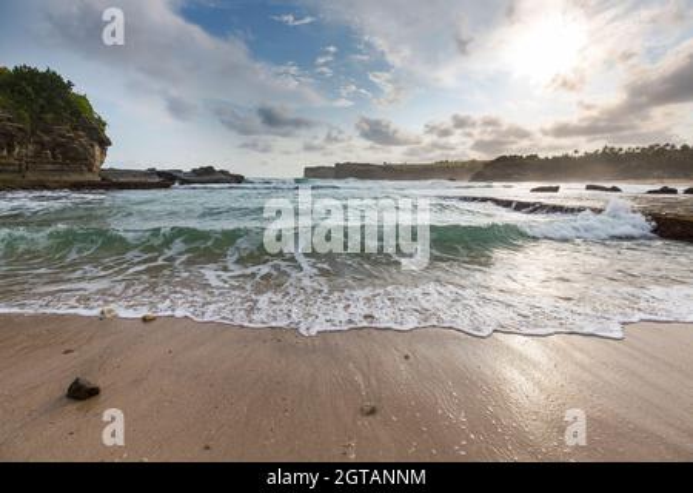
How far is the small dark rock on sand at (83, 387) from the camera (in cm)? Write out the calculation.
Endpoints: (66, 389), (100, 389)
Physical size ≈ 24.8 cm
Size in pixels = 100 - 66 = 34 px
Focal length ≈ 330 px
Distance from the camera = focal length · physical size / size in pixels = 330 · 24.8 / 34 = 240.7 cm
